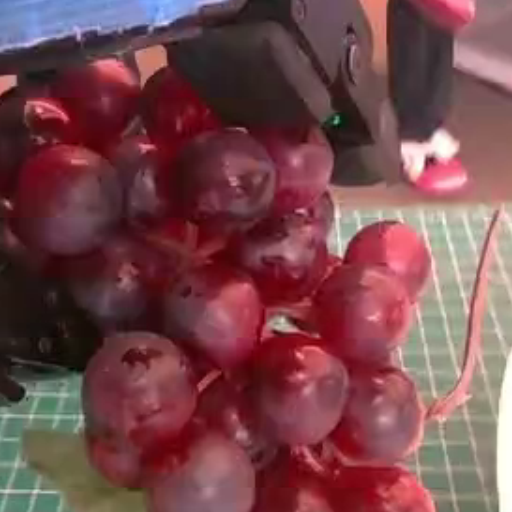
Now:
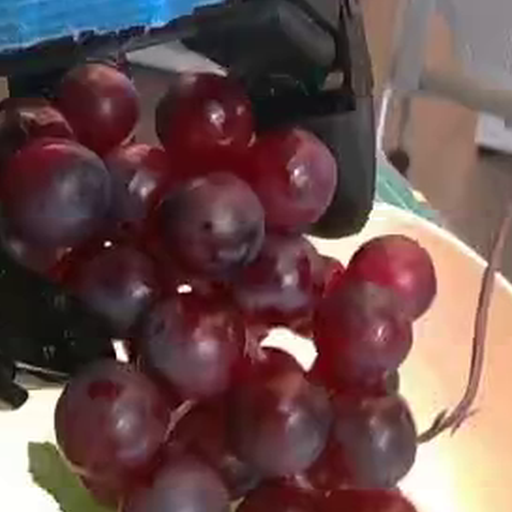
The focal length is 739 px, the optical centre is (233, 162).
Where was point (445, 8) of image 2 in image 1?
out of view
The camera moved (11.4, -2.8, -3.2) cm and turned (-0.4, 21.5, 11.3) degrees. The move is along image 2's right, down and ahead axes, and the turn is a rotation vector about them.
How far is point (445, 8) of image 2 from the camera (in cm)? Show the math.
In image 1: out of view, so can't triangulate
Depth by eye: about 98.9 cm
